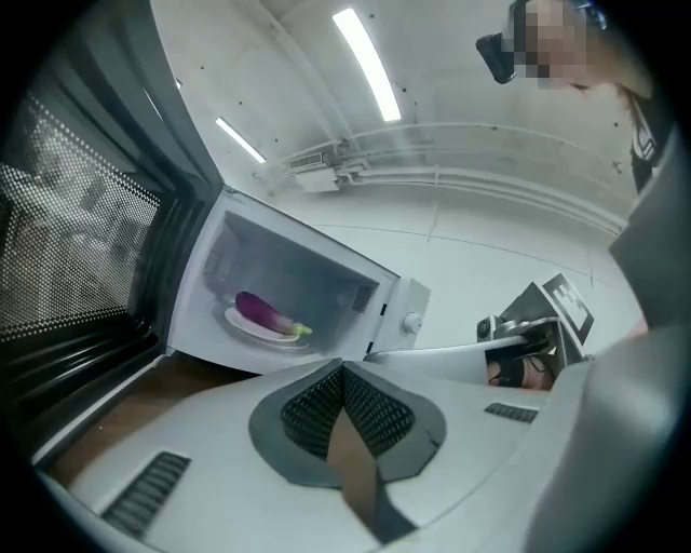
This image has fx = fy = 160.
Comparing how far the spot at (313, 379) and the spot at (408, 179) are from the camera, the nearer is the spot at (313, 379).
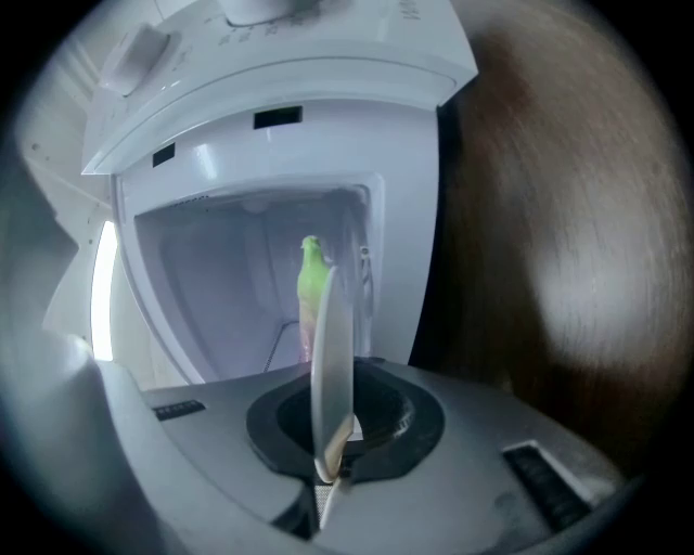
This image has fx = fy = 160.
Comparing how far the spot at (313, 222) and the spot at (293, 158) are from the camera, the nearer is the spot at (293, 158).
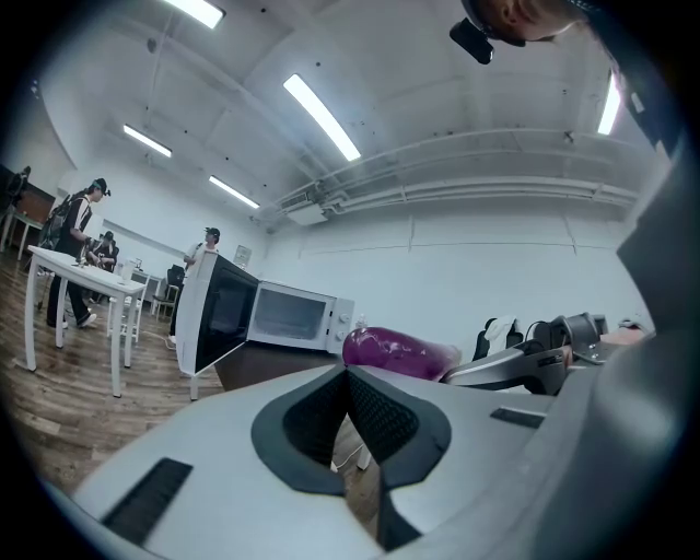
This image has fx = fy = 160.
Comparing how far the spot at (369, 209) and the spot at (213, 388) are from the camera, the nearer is the spot at (213, 388).
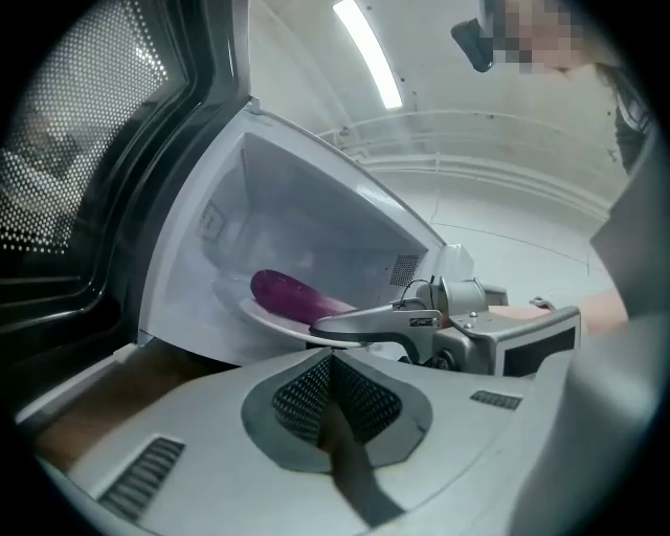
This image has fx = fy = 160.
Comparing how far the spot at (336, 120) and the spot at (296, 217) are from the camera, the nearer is the spot at (296, 217).
